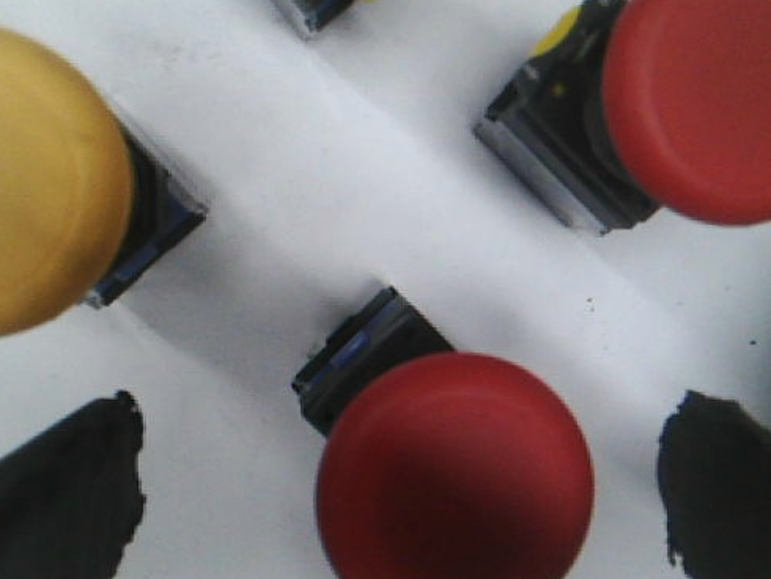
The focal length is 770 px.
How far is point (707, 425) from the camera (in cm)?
9.9
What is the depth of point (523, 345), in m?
0.179
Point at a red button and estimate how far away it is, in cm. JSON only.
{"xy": [738, 71], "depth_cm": 10.3}
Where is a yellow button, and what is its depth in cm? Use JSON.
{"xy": [18, 165], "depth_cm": 9.2}
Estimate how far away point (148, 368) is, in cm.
16.8
